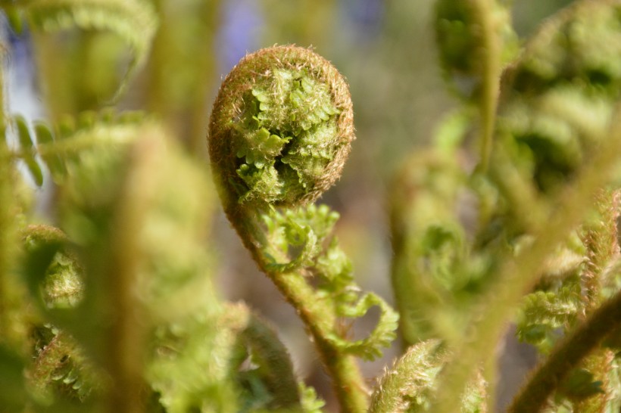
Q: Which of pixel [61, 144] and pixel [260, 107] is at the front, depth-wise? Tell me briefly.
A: Pixel [260, 107] is nearer the lens.
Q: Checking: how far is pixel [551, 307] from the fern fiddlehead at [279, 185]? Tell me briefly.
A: About 0.054 m.
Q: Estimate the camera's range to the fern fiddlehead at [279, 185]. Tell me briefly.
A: Roughly 0.194 m.
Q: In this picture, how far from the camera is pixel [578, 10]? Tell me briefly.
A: Its depth is about 0.251 m.
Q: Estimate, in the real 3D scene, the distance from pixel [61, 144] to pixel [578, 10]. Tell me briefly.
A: My estimate is 0.119 m.
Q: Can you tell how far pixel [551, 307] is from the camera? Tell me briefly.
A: Depth: 0.199 m.
